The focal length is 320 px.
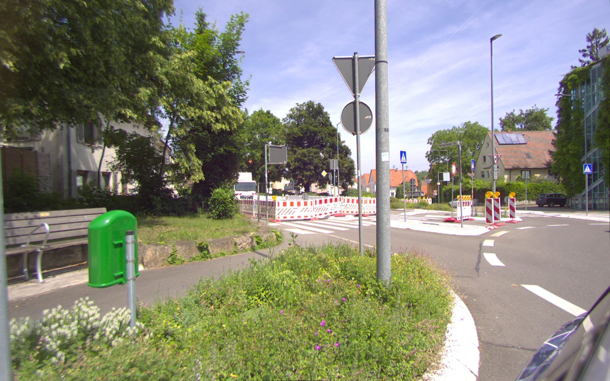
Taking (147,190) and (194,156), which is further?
(147,190)

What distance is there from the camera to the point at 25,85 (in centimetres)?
518

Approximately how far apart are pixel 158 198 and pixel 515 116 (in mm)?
74900

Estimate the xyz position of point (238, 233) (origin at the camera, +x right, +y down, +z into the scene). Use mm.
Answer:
(-1610, 1155, 8162)

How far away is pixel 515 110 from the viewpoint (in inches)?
2645

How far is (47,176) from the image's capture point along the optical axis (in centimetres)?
1419

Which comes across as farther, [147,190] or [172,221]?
[147,190]

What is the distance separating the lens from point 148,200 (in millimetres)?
12118

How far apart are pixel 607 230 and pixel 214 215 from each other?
50.0 ft

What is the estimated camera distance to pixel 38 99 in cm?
532

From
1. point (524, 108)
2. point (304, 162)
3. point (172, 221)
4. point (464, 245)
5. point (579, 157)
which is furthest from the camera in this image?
point (524, 108)

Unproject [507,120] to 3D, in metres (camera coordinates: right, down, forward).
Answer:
(43.58, -13.44, 66.64)

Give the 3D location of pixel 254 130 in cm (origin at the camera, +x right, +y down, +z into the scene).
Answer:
(-739, -878, 5078)

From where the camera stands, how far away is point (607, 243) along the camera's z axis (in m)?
9.06

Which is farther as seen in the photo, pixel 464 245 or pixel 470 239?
pixel 470 239

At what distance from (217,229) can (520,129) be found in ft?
240

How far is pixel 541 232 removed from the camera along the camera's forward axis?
11.7 meters

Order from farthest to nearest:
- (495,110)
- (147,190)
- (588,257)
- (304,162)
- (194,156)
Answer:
(304,162), (495,110), (147,190), (194,156), (588,257)

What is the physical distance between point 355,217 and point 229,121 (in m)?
9.37

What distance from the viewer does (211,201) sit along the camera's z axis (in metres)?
11.4

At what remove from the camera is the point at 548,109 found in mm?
65507

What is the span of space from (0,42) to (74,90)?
5.45 meters

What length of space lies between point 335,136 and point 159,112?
3534cm
